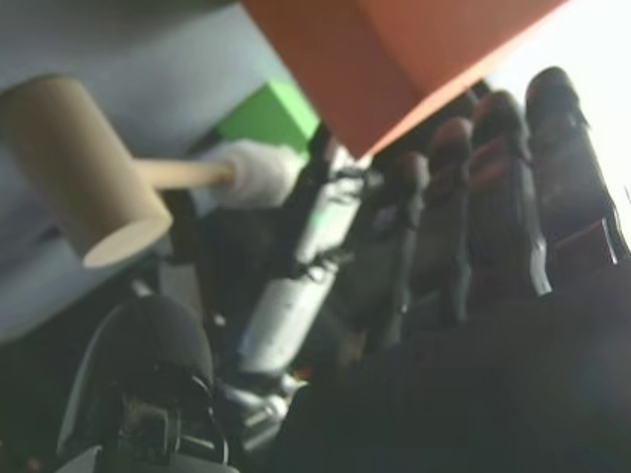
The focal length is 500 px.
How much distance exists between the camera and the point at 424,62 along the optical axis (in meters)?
0.184

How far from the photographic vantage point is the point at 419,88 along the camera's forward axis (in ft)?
0.605

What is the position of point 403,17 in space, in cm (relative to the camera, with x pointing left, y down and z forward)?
(-3.2, -8.1, 18.3)

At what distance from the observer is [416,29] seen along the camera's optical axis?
18.4cm

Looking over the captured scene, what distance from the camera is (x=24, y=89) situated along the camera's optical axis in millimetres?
228

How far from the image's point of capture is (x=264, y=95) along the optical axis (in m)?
0.435

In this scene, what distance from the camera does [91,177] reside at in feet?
0.723

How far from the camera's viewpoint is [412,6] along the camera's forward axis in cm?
18.4

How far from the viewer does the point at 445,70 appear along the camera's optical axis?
0.185m

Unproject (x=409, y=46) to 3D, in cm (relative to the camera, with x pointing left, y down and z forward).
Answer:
(-3.5, -7.1, 18.4)

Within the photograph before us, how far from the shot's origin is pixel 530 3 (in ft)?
0.622
